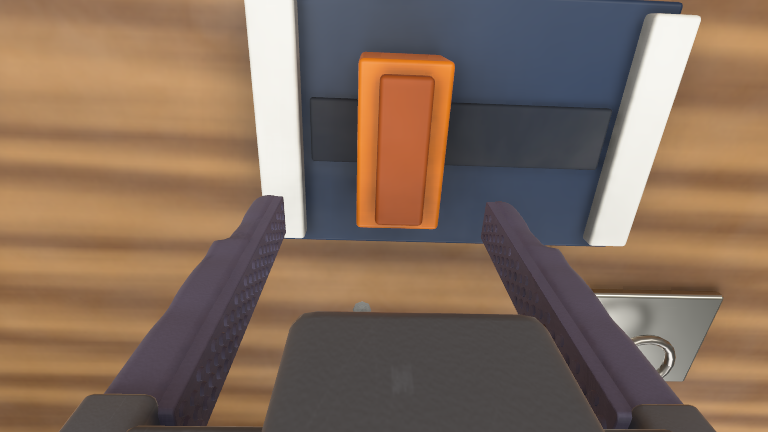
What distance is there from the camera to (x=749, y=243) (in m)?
0.268

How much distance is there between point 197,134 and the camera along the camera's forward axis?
0.229 metres

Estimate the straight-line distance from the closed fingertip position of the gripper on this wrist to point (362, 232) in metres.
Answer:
0.052

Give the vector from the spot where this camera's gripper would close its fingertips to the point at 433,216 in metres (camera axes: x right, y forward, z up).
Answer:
(0.021, 0.010, 0.000)

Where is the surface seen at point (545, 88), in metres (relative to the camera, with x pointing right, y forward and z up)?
(0.074, 0.188, 0.058)

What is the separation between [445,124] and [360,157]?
0.118 feet

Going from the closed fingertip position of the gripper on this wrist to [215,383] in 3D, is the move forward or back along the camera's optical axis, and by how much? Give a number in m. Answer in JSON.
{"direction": "back", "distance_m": 0.075}

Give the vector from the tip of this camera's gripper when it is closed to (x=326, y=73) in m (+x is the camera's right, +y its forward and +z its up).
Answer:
(-0.026, 0.015, 0.064)

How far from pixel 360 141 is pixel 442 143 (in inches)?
1.29

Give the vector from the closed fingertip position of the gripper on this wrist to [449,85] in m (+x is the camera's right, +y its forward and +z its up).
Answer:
(0.024, -0.014, 0.050)

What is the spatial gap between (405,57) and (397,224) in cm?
6.6

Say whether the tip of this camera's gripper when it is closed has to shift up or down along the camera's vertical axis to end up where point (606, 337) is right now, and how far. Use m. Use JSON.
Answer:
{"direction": "down", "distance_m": 0.027}

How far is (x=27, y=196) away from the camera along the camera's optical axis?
242 mm

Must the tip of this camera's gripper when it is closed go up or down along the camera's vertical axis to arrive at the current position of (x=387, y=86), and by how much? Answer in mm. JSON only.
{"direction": "up", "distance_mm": 47}

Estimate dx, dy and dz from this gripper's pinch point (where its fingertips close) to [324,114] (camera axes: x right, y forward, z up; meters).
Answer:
(-0.028, 0.019, 0.047)

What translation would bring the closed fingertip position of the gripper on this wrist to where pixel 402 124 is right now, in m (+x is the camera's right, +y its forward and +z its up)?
(0.007, -0.015, 0.035)

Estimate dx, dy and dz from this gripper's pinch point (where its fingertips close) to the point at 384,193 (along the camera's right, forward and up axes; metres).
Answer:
(0.000, -0.003, 0.010)

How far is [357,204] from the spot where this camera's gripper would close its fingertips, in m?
0.015

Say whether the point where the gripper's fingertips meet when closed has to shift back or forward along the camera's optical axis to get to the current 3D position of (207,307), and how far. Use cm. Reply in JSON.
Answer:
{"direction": "back", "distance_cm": 7.0}

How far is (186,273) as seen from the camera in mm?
268
